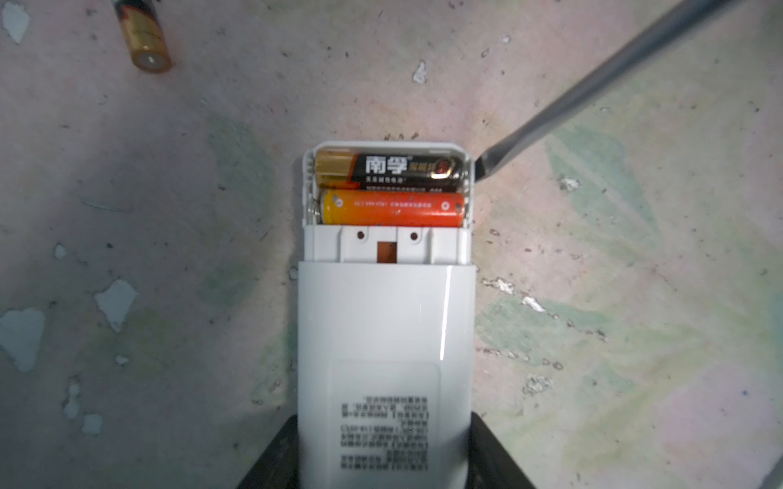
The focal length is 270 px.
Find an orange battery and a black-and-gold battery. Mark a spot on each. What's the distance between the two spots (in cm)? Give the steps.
Orange battery: pixel (349, 208), depth ~ 8.2 cm
Black-and-gold battery: pixel (142, 33), depth ~ 8.4 cm
Offset in the image plane ~ 8.1 cm
Depth offset = 8.4 - 8.2 = 0.2 cm
Total distance = sqrt(offset in the image plane**2 + depth offset**2) = sqrt(8.1**2 + 0.2**2) = 8.1 cm
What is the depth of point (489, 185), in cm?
9.6
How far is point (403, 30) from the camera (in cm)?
9.4
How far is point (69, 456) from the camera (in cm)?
9.8
